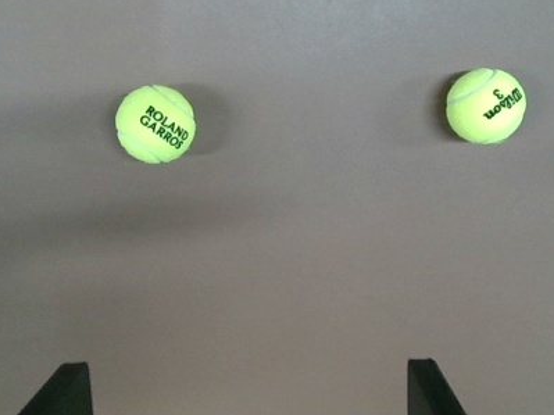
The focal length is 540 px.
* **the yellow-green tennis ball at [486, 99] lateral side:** Right.
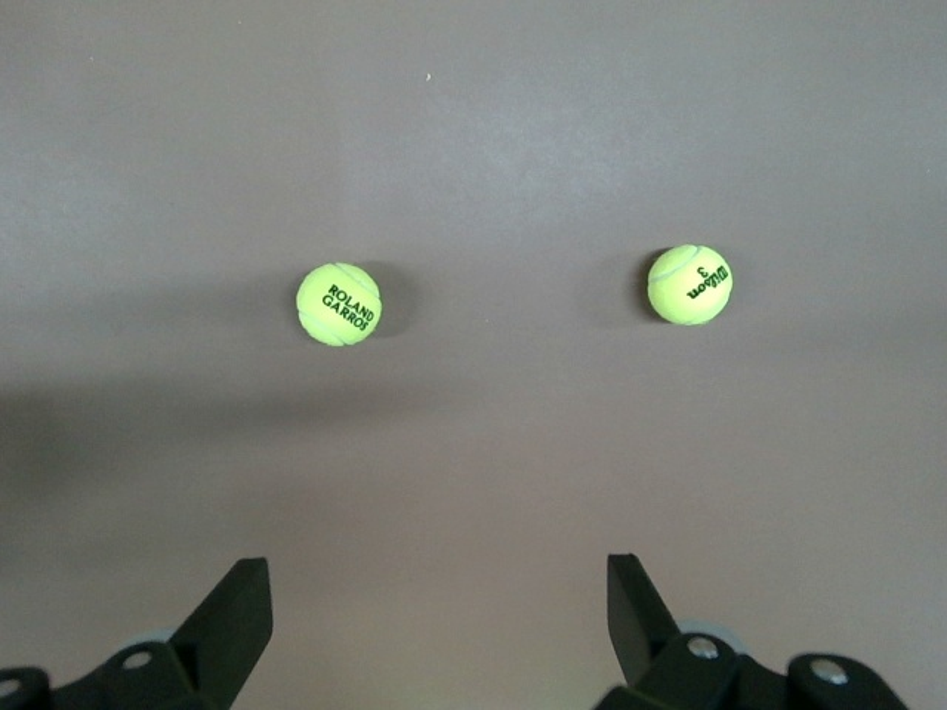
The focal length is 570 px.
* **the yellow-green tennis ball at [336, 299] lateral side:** Left.
